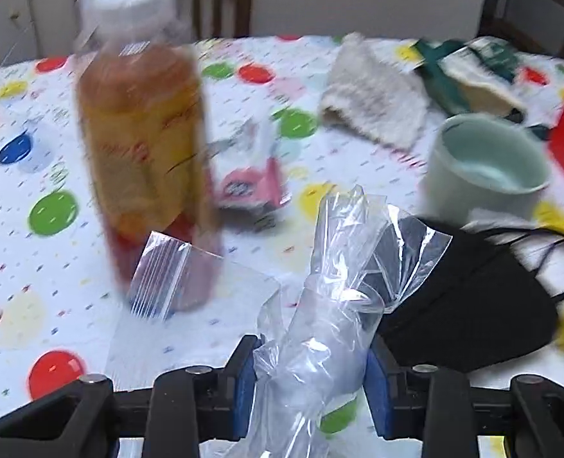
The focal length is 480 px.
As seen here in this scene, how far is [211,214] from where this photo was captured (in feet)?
0.884

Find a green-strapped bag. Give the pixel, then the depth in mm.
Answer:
(463, 74), 454 mm

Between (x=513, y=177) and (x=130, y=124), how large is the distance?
0.900 ft

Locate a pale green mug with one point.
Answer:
(485, 170)

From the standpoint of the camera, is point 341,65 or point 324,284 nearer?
point 324,284

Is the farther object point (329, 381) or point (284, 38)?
point (284, 38)

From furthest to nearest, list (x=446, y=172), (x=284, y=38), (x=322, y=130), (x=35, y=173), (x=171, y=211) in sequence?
(x=284, y=38) → (x=322, y=130) → (x=35, y=173) → (x=446, y=172) → (x=171, y=211)

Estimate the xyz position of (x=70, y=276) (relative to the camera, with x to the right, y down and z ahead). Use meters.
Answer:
(-0.145, 0.032, 0.306)

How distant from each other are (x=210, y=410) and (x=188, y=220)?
6.28 inches

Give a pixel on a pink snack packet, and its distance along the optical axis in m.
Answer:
(251, 183), 0.317 m

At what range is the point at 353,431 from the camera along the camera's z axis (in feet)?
0.770

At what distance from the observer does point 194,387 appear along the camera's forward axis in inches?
3.95

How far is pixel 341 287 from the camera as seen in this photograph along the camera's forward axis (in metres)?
0.154

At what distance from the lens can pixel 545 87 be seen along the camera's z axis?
21.51 inches

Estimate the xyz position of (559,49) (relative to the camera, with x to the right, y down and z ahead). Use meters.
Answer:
(1.614, -1.069, 2.347)

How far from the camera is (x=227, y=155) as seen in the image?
335 mm

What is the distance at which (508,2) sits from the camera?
2697 millimetres

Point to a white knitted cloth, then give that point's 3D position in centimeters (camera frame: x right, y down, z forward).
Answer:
(373, 99), at (8.4, -12.0, 42.9)

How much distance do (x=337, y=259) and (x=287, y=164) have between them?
247 mm

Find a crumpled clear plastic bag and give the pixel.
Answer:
(347, 254)

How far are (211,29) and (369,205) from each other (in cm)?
110.6

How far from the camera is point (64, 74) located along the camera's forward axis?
51.8 cm
